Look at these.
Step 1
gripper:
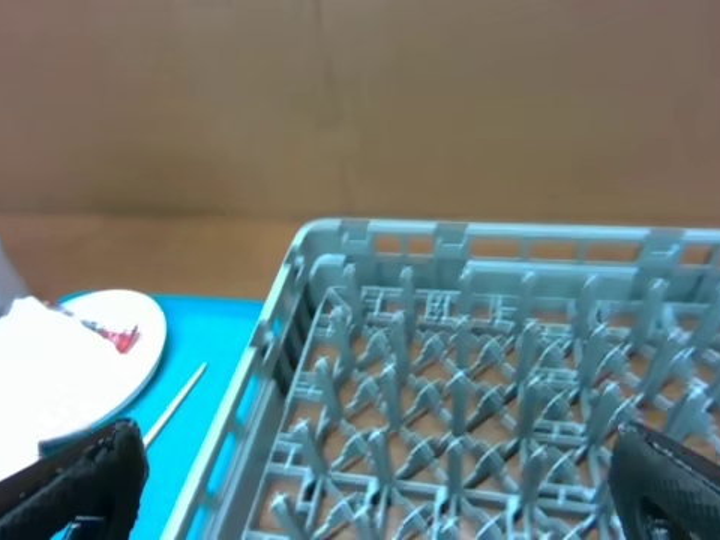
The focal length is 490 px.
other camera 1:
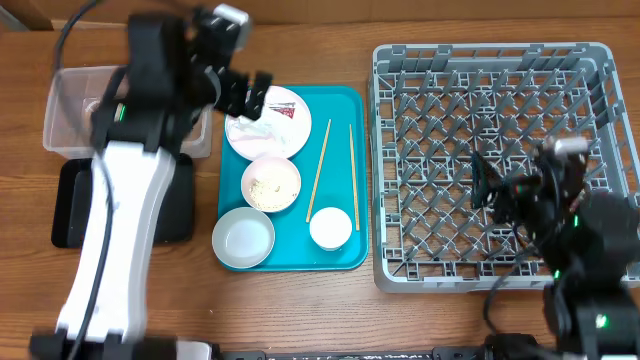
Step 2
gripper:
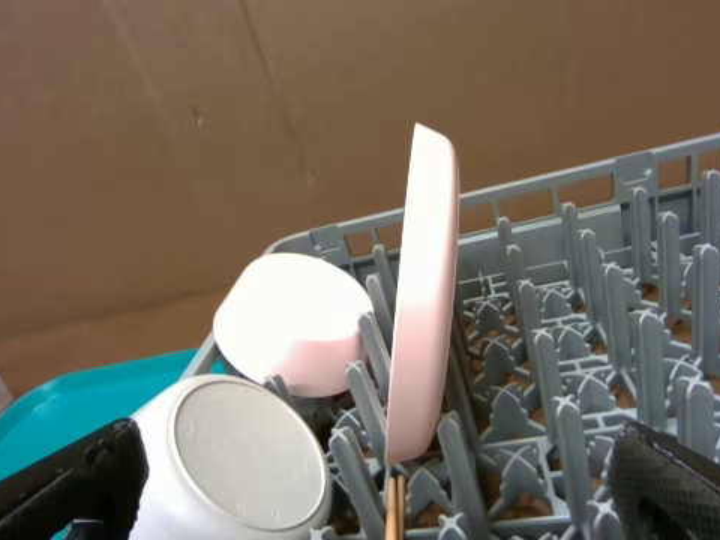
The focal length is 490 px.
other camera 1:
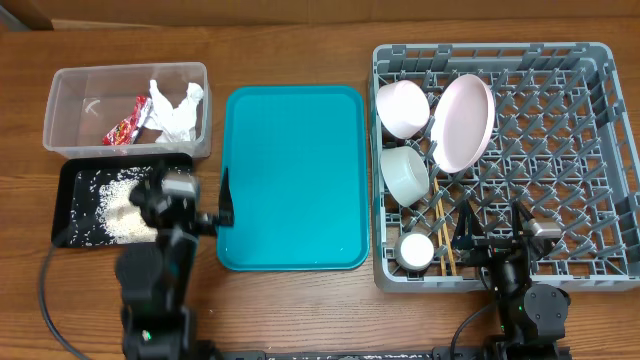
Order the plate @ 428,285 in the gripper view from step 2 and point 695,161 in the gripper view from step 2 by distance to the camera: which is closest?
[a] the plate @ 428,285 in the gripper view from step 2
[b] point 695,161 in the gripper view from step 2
a
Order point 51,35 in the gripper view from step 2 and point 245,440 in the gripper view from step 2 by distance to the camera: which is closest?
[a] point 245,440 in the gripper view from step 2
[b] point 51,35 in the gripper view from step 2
a
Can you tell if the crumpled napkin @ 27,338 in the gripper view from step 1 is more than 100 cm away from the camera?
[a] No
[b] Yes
a
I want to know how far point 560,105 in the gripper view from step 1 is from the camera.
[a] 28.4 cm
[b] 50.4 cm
b
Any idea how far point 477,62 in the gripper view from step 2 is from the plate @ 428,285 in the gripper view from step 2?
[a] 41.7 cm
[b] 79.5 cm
a
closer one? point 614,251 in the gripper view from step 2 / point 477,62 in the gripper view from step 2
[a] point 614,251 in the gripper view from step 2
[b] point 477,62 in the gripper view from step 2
a
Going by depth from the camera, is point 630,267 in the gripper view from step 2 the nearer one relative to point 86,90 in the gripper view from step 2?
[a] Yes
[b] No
a
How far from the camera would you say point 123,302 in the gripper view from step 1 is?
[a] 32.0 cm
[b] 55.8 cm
b
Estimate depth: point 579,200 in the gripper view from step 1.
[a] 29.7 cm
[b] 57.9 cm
b
